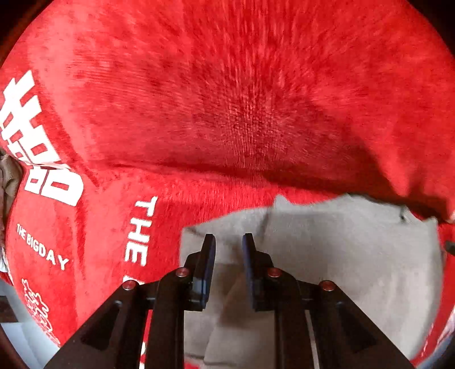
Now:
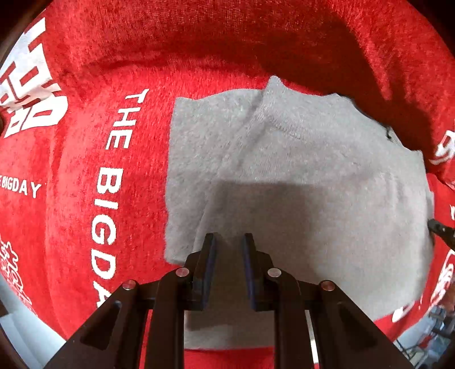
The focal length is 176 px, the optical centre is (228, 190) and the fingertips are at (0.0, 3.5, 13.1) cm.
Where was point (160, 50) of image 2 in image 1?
[162, 163]
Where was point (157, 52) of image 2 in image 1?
[159, 164]
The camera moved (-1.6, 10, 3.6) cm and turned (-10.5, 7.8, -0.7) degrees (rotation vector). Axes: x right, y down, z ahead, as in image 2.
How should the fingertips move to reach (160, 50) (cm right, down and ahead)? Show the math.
Match in image 1: (162, 163)
Lens distortion: too large to triangulate
Estimated depth ≈ 16.8 cm
Right of the camera ≈ -9.2 cm
Down from the camera ≈ -18.9 cm
From the fingertips = (right, down, depth) − fingertips = (-9.2, -18.9, 16.8) − (0.0, 3.5, 13.1) = (-9.2, -22.4, 3.7) cm
Between the fingers? no
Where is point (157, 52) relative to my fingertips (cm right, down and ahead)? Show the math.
Match in image 1: (159, 164)
Lens distortion: too large to triangulate
Estimated depth ≈ 17.0 cm
Right of the camera ≈ -9.6 cm
Down from the camera ≈ -18.9 cm
From the fingertips = (right, down, depth) − fingertips = (-9.6, -18.9, 17.0) − (0.0, 3.5, 13.1) = (-9.6, -22.4, 3.9) cm
Between the fingers? no
